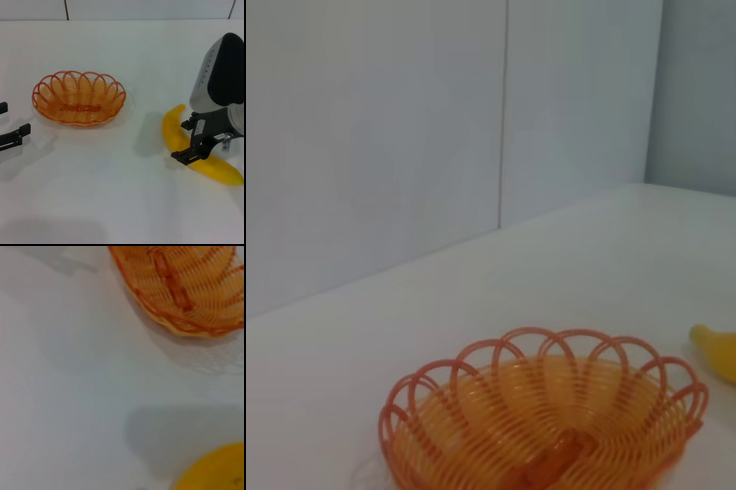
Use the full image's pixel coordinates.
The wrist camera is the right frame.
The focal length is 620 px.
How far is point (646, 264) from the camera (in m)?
0.608
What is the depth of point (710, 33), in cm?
84.3
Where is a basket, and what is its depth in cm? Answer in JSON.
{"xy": [543, 419], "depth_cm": 34.6}
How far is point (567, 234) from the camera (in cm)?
70.5
